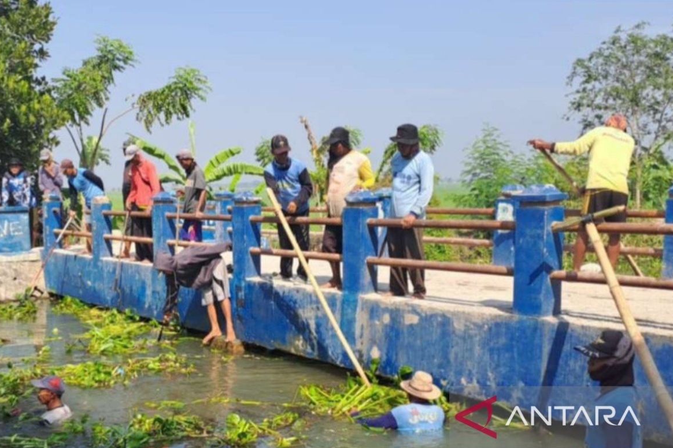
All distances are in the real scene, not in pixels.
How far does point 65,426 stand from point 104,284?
6.60 meters

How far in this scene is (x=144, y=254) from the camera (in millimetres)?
12876

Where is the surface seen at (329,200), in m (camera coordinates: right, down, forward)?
(-0.08, -0.26, 9.05)

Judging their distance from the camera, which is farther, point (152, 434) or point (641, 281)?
point (152, 434)

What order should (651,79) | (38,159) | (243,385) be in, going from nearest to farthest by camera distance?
(243,385), (38,159), (651,79)

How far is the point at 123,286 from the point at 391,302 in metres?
6.38

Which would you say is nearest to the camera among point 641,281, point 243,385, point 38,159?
point 641,281

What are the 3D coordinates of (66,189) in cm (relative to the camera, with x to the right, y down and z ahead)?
(-679, -87, 2076)

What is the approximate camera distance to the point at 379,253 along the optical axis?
855 centimetres

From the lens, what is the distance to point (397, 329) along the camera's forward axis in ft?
25.6

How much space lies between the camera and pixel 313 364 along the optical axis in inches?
366

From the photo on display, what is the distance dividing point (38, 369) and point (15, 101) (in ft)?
33.1

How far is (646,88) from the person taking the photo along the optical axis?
28736mm

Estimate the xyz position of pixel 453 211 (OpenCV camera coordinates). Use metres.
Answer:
(1.56, -0.17, 11.03)

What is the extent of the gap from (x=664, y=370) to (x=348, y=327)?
3.41 m

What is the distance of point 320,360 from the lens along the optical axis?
910 centimetres

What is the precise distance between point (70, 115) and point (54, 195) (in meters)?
7.11

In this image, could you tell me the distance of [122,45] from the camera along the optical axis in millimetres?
23422

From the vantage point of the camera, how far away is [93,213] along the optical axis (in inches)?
540

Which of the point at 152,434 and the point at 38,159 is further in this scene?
the point at 38,159

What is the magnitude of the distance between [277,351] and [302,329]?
98cm

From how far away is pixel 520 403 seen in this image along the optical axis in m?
6.61
